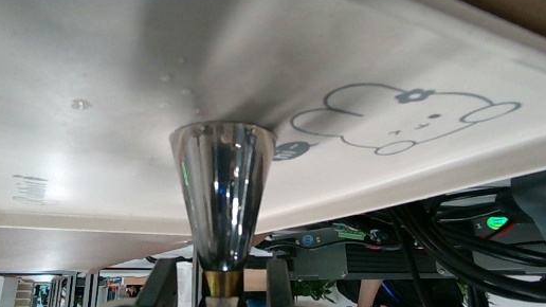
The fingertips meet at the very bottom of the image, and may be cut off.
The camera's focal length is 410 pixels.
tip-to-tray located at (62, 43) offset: 1.2 in left, 3.6 in up, 2.5 in back
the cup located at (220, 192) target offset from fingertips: 0.1 in right, 1.9 in up, 0.9 in back
